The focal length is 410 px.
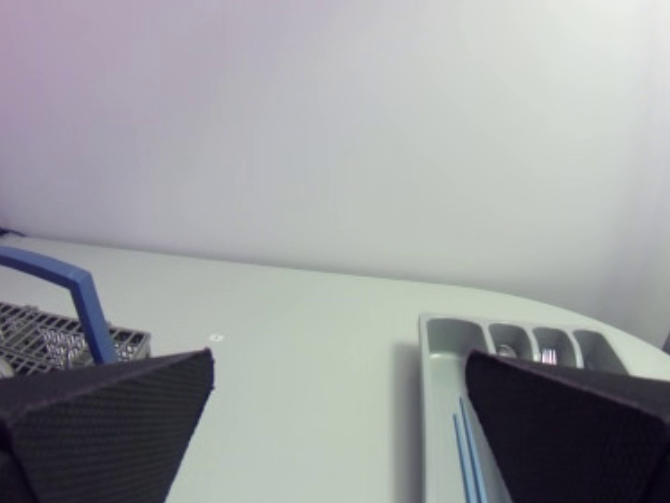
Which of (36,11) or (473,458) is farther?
(36,11)

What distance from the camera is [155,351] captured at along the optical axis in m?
0.499

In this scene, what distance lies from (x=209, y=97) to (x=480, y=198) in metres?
0.534

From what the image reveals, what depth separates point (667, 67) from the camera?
1.841 ft

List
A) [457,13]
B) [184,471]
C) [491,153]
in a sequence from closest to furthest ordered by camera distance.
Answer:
[184,471] < [457,13] < [491,153]

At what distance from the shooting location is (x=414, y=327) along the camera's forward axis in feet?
1.988

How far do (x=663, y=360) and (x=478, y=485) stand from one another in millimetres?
467

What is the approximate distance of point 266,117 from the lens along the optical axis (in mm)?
700

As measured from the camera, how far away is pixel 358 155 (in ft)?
2.330

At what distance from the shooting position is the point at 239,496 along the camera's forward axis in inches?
12.08

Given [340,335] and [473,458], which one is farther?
[340,335]

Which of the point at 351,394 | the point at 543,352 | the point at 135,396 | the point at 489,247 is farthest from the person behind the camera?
the point at 489,247

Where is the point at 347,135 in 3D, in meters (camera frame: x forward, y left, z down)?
(0.698, -0.022, -0.204)

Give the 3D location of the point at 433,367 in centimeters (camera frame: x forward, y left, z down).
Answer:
(51.3, -13.0, 15.3)

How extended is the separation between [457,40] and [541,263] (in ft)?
1.500

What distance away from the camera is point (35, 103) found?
2.361ft

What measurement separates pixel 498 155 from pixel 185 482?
2.246 ft

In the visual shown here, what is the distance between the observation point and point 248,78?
0.676 metres

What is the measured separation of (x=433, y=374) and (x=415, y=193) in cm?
34.8

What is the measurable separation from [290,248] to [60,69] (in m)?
0.664

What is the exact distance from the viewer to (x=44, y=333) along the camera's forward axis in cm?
30.8

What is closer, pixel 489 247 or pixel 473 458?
pixel 473 458

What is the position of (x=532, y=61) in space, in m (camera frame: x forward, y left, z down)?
(0.611, -0.349, -0.339)
